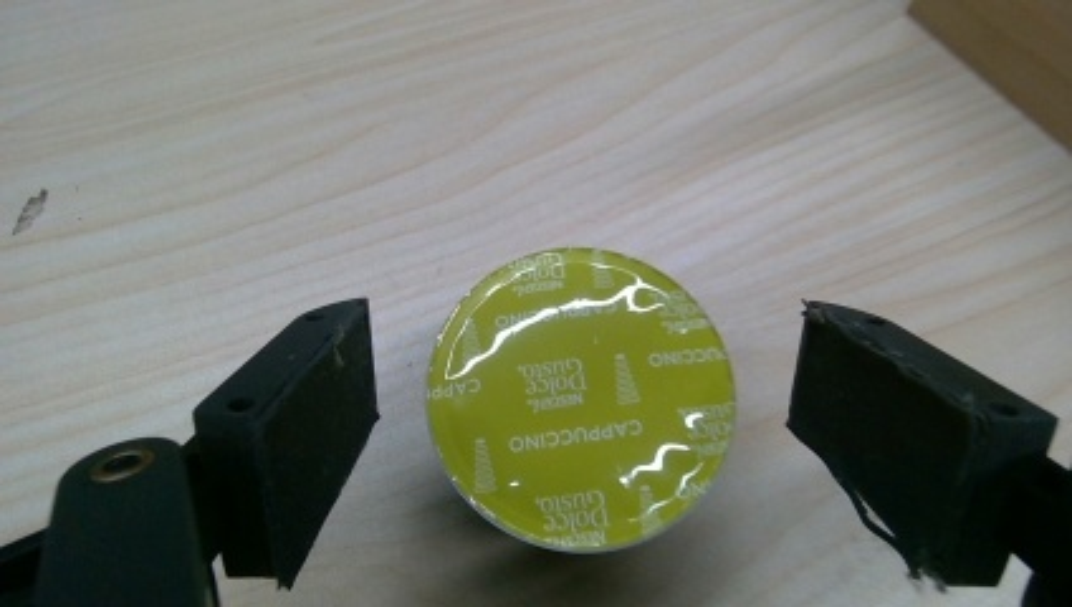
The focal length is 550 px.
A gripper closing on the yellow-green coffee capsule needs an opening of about 5.2cm.
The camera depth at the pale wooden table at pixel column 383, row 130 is 17.3cm.
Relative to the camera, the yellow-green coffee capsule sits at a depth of 9.2cm.
